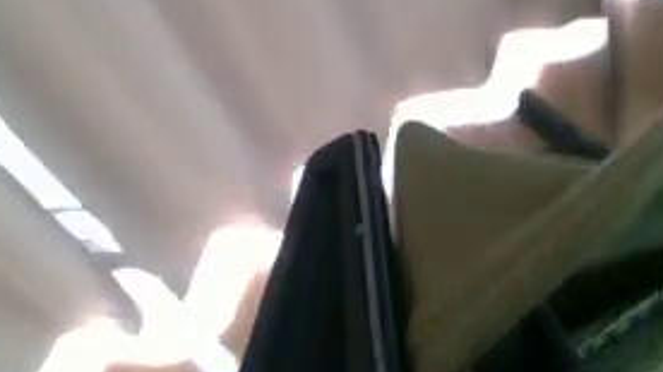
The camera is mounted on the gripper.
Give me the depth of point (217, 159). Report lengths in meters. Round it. Approx. 1.02 m
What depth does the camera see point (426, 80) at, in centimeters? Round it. Approx. 115 cm
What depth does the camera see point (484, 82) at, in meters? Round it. Approx. 1.21 m
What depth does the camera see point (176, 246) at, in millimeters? Approx. 1090 mm
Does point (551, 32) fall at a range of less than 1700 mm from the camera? Yes
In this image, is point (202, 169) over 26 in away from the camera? Yes
